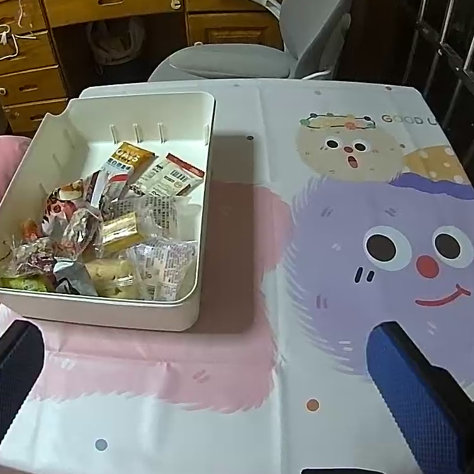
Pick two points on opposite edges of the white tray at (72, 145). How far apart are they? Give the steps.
Physical size: about 25.5 cm
Edge pixels: (4, 195), (206, 213)
Apparent size = sqrt((206 - 4)^2 + (213 - 195)^2) = 203 px
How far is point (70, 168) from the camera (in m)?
0.566
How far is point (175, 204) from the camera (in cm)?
48.0
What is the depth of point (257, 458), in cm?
31.0
